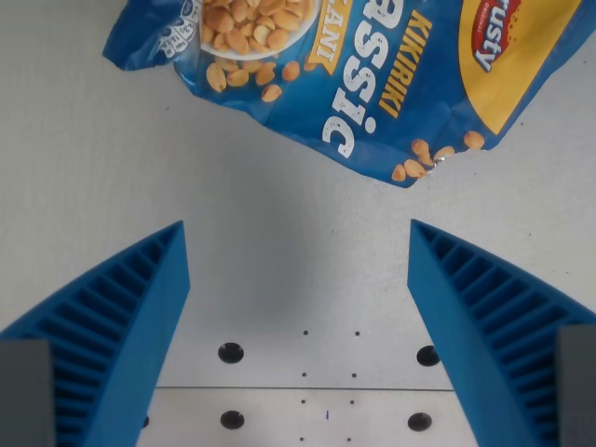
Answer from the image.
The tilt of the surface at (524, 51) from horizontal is 14°.
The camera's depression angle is 66°.
